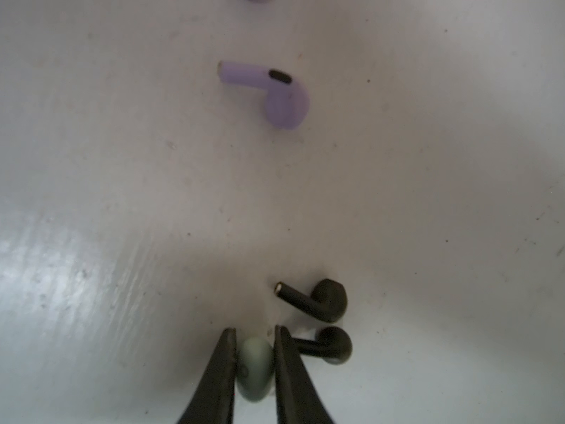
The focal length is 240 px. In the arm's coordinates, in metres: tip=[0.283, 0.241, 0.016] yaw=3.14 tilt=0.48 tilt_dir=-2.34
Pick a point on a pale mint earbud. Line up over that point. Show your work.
Pale mint earbud: pixel (254, 368)
Spot straight below the gripper: (253, 341)
Error right in the image ≈ -0.003 m
Error up in the image ≈ -0.002 m
Image right, in the arm's axes = (cos(yaw), sin(yaw)) = (cos(3.14), sin(3.14)) = (-1.000, 0.002)
Image up, in the arm's axes = (-sin(yaw), cos(yaw)) = (-0.002, -1.000)
Move = error right × image right + error up × image up = -0.003 × (-1.000, 0.002) + (-0.002) × (-0.002, -1.000) = (0.003, 0.002) m
Target = tip + move = (0.283, 0.241) + (0.003, 0.002) = (0.286, 0.243) m
Length of the move = √(0.003² + 0.002²) = 0.004 m
Lined up before moving (within 0.02 m)? 0.004 < 0.02, so yes
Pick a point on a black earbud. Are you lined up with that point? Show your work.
Black earbud: pixel (325, 347)
Spot straight below the gripper: (253, 341)
Error right in the image ≈ 0.033 m
Error up in the image ≈ -0.010 m
Image right, in the arm's axes = (cos(yaw), sin(yaw)) = (cos(3.14), sin(3.14)) = (-1.000, 0.002)
Image up, in the arm's axes = (-sin(yaw), cos(yaw)) = (-0.002, -1.000)
Move = error right × image right + error up × image up = 0.033 × (-1.000, 0.002) + (-0.010) × (-0.002, -1.000) = (-0.033, 0.010) m
Target = tip + move = (0.283, 0.241) + (-0.033, 0.010) = (0.250, 0.251) m
Length of the move = √((-0.033)² + 0.010²) = 0.034 m
Lined up (within 0.02 m)? 0.034 ≥ 0.02, so no
